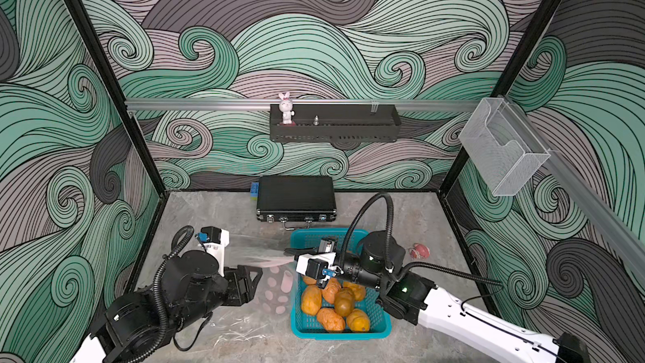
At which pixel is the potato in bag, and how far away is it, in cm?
(344, 302), 82.8 cm
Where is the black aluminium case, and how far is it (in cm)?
(275, 193), 116.6 cm
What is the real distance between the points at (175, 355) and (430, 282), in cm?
69.6
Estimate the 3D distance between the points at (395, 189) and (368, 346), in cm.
69.0
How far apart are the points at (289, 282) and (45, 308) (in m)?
0.571
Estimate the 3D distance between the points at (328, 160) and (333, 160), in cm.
2.4
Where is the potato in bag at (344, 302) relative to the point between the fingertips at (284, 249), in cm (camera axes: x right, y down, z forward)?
16.2, 17.0, 20.0
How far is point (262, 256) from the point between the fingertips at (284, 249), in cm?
5.0
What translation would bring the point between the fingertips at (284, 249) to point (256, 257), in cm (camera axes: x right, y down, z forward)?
-5.9, 1.6, -0.2
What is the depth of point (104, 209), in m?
0.904
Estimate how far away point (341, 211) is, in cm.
116.5
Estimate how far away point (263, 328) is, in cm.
87.1
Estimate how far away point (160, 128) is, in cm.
106.2
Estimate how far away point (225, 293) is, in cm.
52.2
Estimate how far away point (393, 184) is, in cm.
126.9
